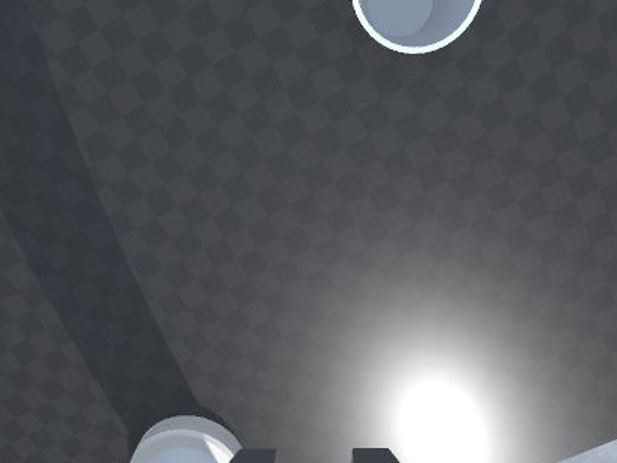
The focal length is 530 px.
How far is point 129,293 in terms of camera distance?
1.297 ft

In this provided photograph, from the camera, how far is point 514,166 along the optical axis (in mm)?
355

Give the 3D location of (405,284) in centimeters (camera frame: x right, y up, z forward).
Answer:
(7.1, -3.9, 38.3)

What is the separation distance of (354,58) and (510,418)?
11.72 inches

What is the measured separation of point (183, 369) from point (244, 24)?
0.843ft

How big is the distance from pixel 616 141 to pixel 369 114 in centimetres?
16.6

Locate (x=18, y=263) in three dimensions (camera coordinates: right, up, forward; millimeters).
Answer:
(-213, -24, 393)

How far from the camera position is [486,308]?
38.5 cm

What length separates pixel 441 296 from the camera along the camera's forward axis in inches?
15.14

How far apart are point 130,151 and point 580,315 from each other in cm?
34.4

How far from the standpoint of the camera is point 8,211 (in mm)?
382

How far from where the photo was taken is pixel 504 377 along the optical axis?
40.1cm

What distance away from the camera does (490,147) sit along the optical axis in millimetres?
353

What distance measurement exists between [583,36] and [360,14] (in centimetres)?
16.4

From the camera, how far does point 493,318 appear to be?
38.8cm

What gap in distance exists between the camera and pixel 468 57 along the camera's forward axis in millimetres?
337

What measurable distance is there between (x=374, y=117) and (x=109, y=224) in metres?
0.202

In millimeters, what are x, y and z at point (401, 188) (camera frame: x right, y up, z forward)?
(64, 30, 363)
